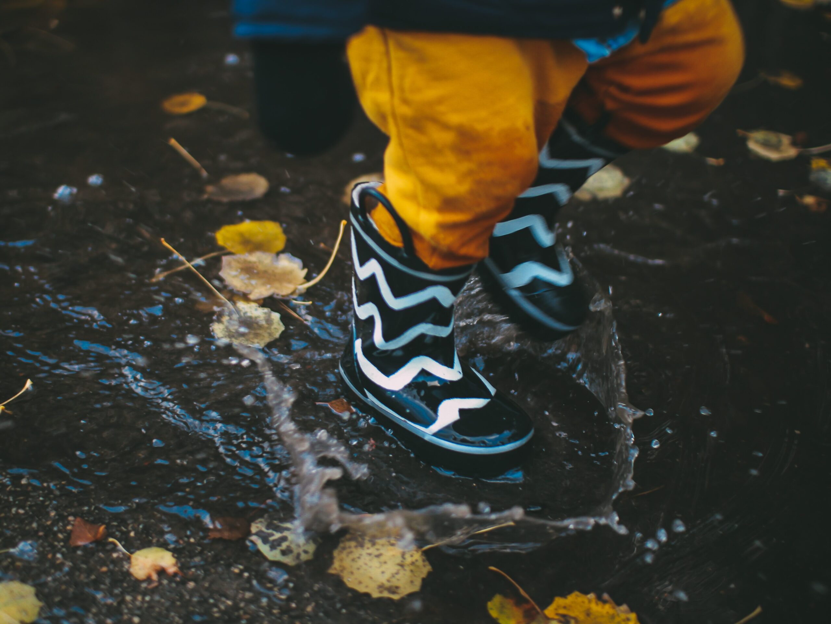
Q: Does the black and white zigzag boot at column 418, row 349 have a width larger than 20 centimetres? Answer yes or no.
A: no
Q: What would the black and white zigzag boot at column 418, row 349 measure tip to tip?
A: ~21.7 centimetres
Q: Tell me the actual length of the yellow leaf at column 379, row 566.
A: ~6.4 centimetres
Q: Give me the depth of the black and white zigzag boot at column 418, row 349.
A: ~68.6 centimetres
